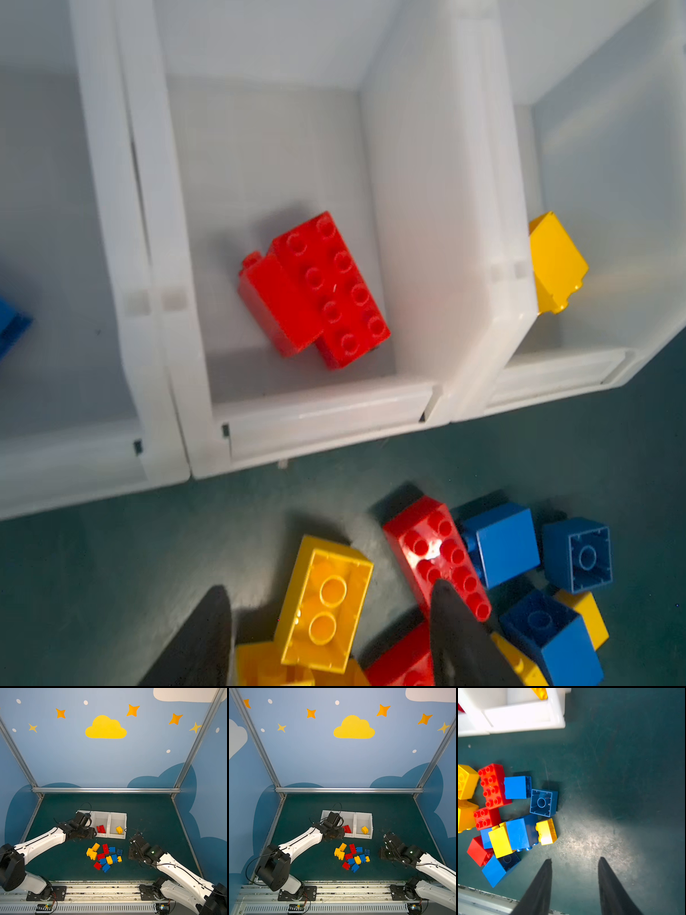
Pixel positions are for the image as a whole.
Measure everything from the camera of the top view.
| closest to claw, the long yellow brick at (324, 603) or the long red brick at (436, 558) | the long yellow brick |
